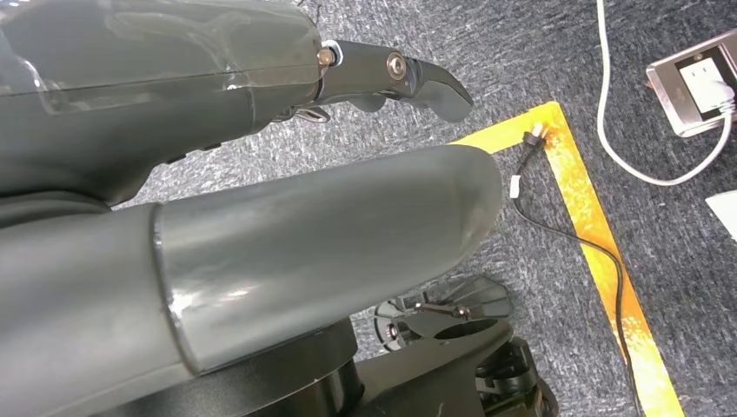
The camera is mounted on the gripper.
Say the depth of the spot at (629, 90). I need it in centimeters.
48

Range to the spot at (372, 135) (centimeters)?
63

What is the direct line distance between the spot at (728, 303) and the spot at (531, 236) (centimeters)?
22

What's the distance to the spot at (581, 357) from the camera position (centimeters)?
48

Tell me the distance between the camera and the spot at (531, 236). I need it in centimeters.
52

how about the spot at (592, 400), is it farther than 90 centimetres from the camera
no

How far is the spot at (607, 380) from me, looking through this camera (centimeters)?
47

Please report the distance between the lens and the spot at (728, 303). I need it in centimeters.
42

